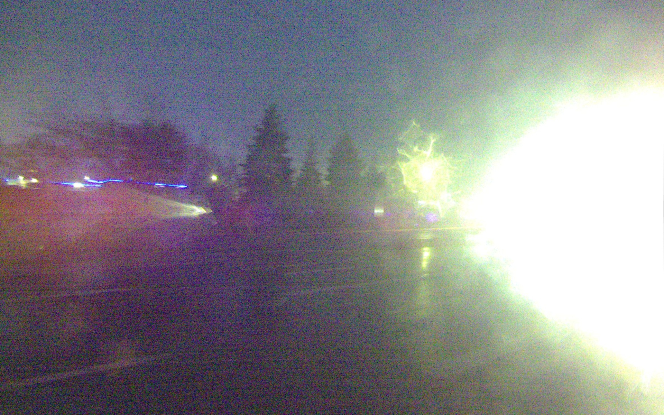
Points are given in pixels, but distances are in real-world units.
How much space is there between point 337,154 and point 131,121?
22073 millimetres

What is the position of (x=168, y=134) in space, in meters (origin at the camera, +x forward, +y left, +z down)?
(21.40, 10.41, -4.57)

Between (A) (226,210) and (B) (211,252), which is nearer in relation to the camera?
(B) (211,252)

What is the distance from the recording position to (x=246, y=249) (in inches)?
462

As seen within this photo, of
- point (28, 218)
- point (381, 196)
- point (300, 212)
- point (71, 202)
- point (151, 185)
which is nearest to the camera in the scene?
point (381, 196)

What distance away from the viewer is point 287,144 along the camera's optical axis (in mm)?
35156

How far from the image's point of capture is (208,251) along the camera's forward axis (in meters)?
11.1

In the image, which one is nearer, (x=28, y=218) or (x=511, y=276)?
(x=511, y=276)

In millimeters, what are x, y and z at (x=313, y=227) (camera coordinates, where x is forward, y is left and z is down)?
(22632, 1391, 1106)

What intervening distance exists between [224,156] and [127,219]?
11811 millimetres

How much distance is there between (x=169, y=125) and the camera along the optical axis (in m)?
23.3

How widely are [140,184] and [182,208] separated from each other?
10.1 feet

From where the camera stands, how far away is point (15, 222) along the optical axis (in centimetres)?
1669

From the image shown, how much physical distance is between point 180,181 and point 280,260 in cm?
1627

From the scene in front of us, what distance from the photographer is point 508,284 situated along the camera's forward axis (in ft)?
22.6

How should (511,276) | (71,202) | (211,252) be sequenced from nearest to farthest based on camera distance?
(511,276), (211,252), (71,202)

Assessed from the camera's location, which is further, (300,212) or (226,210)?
(300,212)

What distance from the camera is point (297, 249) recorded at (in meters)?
12.7

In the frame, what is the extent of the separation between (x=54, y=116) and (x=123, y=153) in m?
4.50

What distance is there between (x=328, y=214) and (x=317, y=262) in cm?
1789

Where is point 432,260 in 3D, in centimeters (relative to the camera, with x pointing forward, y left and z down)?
(962, -278, 138)

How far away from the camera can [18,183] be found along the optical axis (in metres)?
17.8

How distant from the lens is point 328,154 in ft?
133
